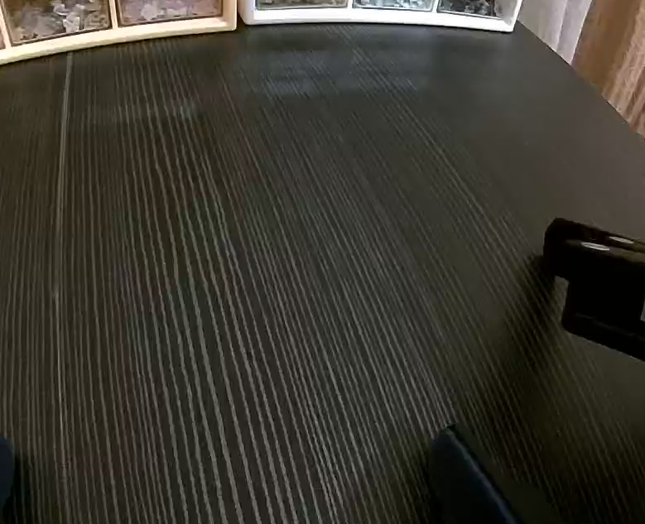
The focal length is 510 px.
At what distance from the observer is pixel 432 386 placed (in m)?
0.135

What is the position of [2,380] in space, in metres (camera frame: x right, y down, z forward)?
(-0.084, 0.031, 0.113)

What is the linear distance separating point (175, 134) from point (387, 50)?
12.8 cm

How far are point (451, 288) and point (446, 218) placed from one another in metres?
0.030

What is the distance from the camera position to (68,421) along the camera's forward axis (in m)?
0.111

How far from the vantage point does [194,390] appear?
0.123 metres

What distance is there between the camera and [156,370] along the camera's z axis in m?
0.124

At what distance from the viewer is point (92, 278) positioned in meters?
0.138

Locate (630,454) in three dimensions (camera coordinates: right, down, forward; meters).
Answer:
(0.100, 0.056, 0.131)

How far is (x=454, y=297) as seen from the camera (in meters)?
0.155

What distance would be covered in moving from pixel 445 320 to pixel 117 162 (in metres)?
0.123

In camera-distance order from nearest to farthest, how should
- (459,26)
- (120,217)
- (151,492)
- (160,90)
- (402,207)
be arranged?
1. (151,492)
2. (120,217)
3. (402,207)
4. (160,90)
5. (459,26)

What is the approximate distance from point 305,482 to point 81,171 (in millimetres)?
128

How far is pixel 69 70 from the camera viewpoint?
205 millimetres

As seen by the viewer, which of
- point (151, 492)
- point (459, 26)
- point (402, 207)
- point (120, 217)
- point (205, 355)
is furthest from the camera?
point (459, 26)

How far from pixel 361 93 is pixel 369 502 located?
16.8cm

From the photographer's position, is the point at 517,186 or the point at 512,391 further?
the point at 517,186

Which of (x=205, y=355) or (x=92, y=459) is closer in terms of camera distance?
(x=92, y=459)

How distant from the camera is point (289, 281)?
14.8 centimetres

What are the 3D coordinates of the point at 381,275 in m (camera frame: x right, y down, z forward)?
(0.018, 0.004, 0.156)

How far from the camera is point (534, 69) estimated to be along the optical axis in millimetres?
270

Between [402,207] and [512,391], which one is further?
[402,207]

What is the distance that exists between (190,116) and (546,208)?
0.145 m
